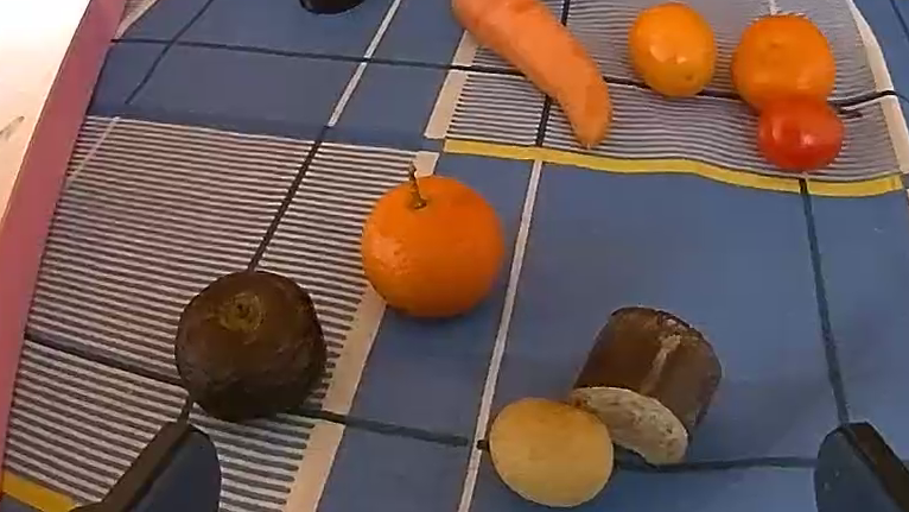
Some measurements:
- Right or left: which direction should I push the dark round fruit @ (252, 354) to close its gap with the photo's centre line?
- Right.
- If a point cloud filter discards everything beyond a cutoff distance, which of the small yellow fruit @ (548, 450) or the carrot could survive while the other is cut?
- The small yellow fruit.
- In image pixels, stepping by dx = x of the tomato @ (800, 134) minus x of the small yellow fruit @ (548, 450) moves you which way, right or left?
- Right.
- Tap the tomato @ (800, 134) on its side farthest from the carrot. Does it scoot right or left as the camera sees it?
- Left.
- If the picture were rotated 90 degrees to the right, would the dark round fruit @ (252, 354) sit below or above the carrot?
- Above.
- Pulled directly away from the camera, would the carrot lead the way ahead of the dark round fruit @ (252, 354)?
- Yes.
